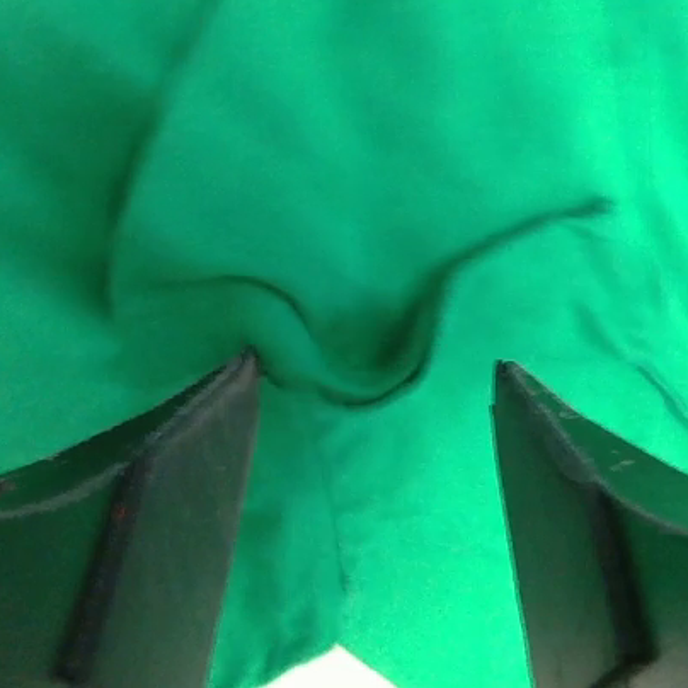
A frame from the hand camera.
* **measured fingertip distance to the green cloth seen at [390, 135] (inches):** 2.4
